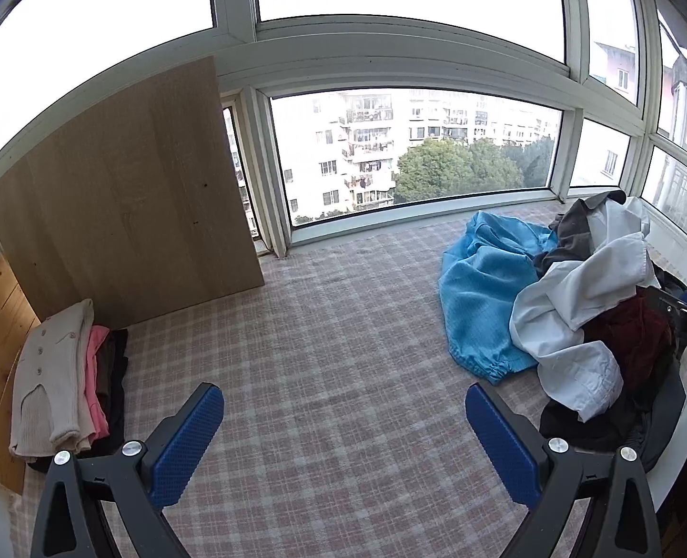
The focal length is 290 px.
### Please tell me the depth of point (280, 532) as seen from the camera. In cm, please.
21.6

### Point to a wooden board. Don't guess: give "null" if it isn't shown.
(129, 198)

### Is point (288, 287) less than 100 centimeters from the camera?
yes

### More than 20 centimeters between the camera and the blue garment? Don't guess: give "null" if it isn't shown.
yes

